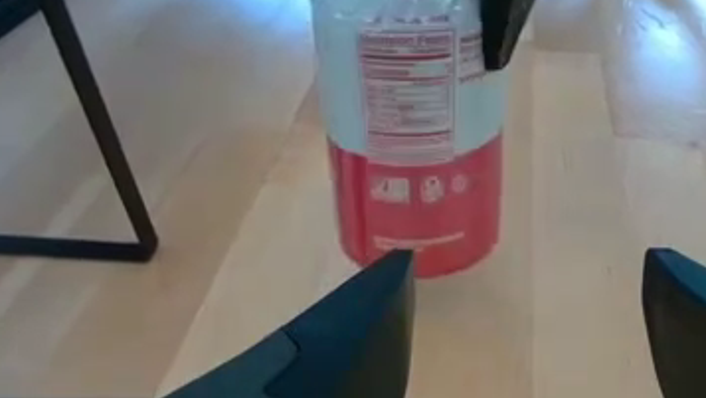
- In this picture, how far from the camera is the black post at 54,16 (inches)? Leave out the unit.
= 9.3
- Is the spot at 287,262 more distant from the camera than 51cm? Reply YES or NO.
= NO
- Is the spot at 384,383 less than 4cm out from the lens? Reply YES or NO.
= NO
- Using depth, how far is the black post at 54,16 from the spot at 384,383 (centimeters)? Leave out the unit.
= 20.3
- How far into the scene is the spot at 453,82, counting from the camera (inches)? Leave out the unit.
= 7.4
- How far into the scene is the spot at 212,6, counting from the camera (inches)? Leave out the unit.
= 20.3
